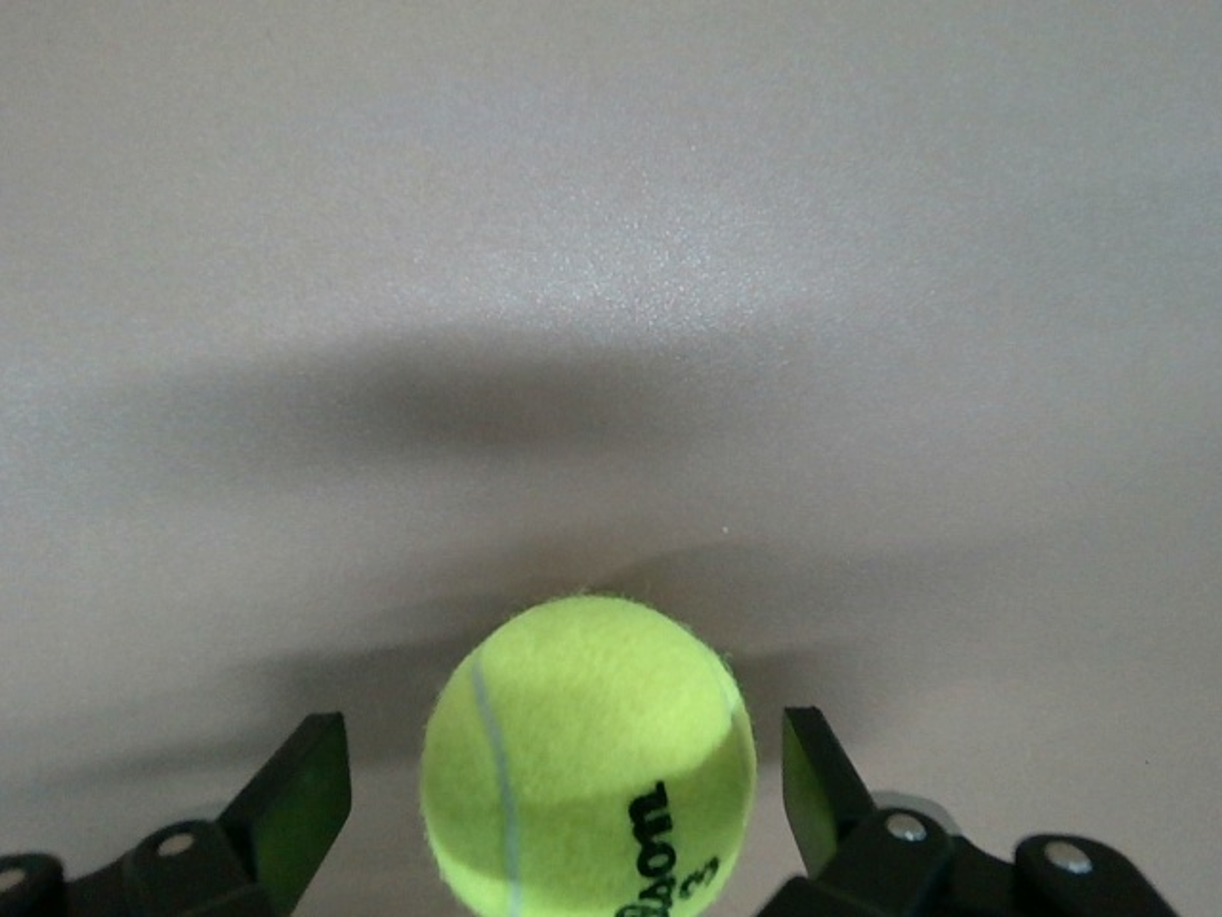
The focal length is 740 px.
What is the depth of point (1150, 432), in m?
0.182
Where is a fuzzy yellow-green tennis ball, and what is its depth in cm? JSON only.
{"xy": [587, 768], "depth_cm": 13.0}
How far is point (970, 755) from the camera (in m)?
0.191
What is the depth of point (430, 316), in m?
0.172
